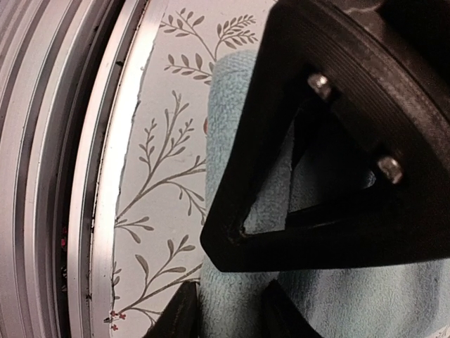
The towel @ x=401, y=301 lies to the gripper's right.
